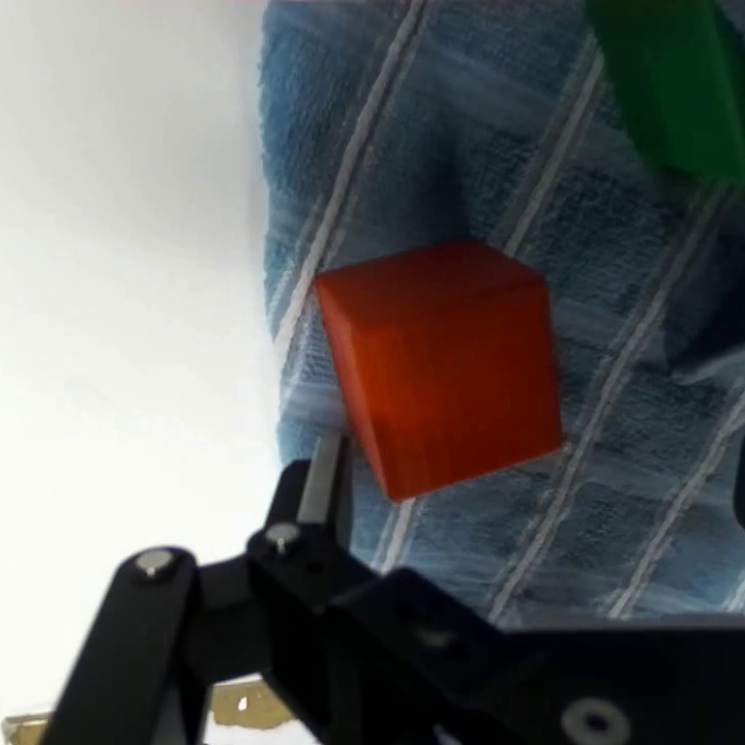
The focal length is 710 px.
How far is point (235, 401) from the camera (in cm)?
21.8
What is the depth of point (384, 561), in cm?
23.7
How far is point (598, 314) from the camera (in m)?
0.23
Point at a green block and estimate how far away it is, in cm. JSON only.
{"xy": [704, 101], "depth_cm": 17.0}
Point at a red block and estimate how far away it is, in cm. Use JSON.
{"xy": [433, 311], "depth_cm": 16.4}
